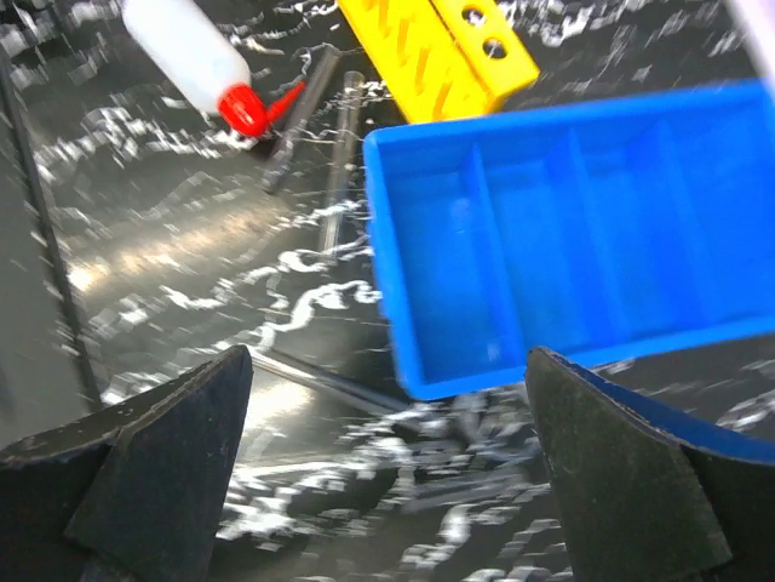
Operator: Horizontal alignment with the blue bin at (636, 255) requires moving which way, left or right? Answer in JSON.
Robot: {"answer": "right"}
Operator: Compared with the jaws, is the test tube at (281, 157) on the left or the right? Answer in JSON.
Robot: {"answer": "left"}
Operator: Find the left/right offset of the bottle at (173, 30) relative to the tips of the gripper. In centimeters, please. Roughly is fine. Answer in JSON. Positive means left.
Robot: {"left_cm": 18}
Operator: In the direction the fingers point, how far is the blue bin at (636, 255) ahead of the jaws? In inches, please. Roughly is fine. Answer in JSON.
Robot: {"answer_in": 9}
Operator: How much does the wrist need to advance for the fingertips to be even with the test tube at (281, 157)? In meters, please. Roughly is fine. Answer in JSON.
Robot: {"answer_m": 0.29}
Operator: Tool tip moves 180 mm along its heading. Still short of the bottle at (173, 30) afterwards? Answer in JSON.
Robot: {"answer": true}
